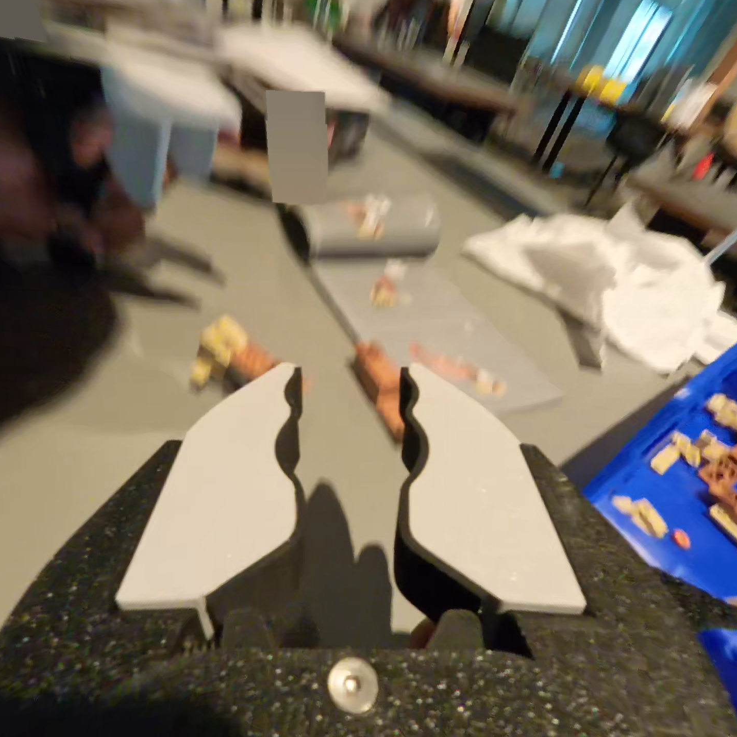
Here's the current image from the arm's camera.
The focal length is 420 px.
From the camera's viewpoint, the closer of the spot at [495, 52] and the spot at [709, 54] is the spot at [495, 52].
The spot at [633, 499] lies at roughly 24.5 centimeters from the camera.
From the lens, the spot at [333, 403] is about 24.4 centimeters away.
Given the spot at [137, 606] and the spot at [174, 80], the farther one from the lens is the spot at [174, 80].
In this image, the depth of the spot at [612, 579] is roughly 6.6 centimeters.
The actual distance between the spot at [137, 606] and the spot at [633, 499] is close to 27.0 centimeters.
